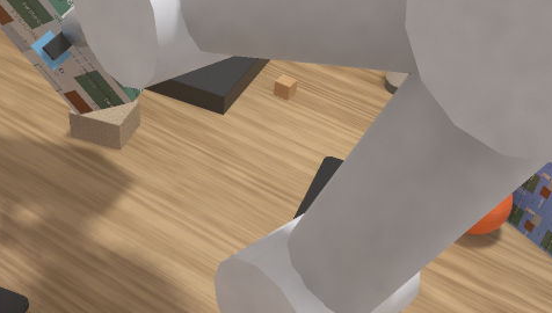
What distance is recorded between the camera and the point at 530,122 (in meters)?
0.263

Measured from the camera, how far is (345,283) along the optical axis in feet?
1.423

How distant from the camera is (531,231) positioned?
806 millimetres

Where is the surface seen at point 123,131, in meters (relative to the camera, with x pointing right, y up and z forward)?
(-0.191, 0.031, 0.855)

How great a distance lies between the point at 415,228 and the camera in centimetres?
37.1

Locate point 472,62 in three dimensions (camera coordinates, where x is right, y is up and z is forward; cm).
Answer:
(8.0, 3.8, 27.3)

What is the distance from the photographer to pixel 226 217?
2.589ft

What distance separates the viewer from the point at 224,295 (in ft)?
1.705

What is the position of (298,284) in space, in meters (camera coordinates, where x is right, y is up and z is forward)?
(0.016, -0.088, 0.460)

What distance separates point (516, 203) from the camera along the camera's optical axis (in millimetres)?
812

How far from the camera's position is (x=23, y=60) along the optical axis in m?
0.996

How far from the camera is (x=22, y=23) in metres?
0.675
